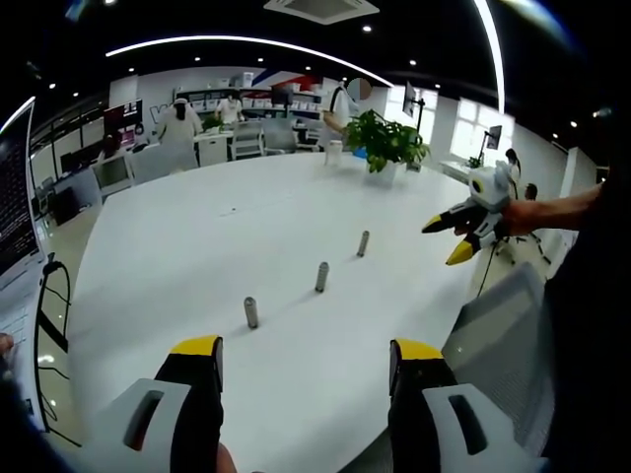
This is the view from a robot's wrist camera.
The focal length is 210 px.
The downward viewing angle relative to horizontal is 32°.
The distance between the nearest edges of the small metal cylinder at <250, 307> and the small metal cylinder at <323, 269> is 11 cm.
